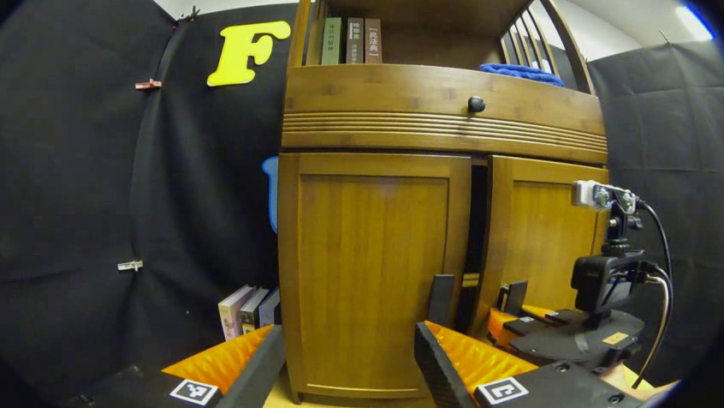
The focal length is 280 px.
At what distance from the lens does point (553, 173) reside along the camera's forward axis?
14.24 inches

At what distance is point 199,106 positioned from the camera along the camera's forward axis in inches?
30.84

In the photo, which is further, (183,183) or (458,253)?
(183,183)

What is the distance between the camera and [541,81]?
0.412 metres

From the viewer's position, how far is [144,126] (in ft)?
2.363

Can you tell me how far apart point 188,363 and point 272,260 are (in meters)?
0.821

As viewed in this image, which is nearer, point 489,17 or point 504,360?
point 504,360

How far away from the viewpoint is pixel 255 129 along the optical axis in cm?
81.0

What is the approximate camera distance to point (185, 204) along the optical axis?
812 millimetres

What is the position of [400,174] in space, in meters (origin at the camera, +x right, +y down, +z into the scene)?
(0.054, -0.047, 0.382)

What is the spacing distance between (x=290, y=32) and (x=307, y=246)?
0.904 metres

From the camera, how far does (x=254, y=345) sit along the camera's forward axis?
0.116m

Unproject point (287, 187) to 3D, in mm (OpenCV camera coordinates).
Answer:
(-110, -28, 391)

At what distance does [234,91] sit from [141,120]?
1.253ft

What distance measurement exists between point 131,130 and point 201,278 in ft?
2.177

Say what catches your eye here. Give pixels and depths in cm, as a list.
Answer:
- dark knob (476, 105): 34.5 cm
- blue cloth (520, 72): 42.9 cm

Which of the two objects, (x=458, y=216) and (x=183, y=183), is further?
(x=183, y=183)

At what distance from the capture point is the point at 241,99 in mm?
797
